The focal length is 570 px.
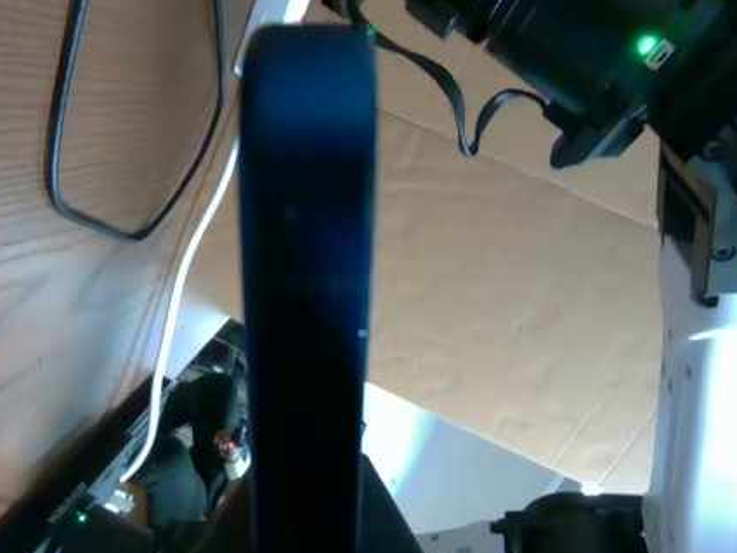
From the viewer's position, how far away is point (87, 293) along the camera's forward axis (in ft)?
1.092

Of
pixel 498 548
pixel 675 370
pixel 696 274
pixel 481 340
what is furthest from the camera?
pixel 481 340

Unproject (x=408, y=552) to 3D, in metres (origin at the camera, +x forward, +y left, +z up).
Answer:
(0.062, -0.004, -0.030)

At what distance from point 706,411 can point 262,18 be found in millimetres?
353

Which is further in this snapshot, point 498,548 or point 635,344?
point 635,344

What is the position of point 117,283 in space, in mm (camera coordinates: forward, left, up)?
(372, 173, -5)

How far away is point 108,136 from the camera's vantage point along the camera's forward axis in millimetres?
276

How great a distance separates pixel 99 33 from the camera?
23.1cm

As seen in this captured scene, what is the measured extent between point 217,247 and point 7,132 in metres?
0.414

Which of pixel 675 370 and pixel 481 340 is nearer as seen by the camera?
pixel 675 370

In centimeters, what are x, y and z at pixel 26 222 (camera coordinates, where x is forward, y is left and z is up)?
(23.7, 15.2, 2.4)

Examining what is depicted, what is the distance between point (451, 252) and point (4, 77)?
72.3cm

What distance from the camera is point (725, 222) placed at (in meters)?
0.174

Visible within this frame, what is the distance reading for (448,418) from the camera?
93.9 centimetres

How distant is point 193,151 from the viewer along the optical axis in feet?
1.344

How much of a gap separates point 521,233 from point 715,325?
0.663 meters

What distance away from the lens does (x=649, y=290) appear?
846mm

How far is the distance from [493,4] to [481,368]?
779 millimetres

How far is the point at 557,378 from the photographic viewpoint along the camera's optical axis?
89.6 cm

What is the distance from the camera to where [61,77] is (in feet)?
0.712

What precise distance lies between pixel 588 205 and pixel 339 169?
0.839m

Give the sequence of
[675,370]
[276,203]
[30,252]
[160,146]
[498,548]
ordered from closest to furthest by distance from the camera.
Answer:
[276,203] < [675,370] < [30,252] < [498,548] < [160,146]

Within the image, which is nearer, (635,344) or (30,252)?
(30,252)
